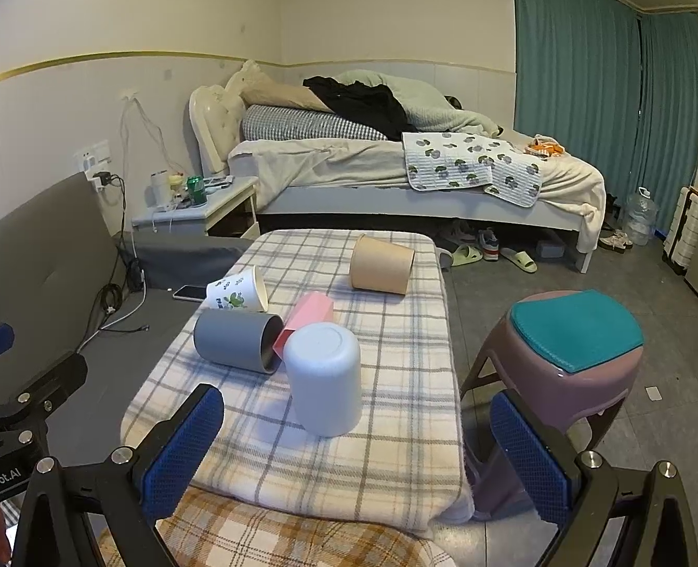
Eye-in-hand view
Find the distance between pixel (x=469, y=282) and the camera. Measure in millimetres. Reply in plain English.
The camera is separated from pixel (x=469, y=282) by 1442 mm.

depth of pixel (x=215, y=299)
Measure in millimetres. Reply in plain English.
The camera is separated from pixel (x=215, y=299) by 443 mm.

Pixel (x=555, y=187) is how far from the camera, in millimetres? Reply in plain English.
The camera sees pixel (x=555, y=187) at a depth of 1267 mm.

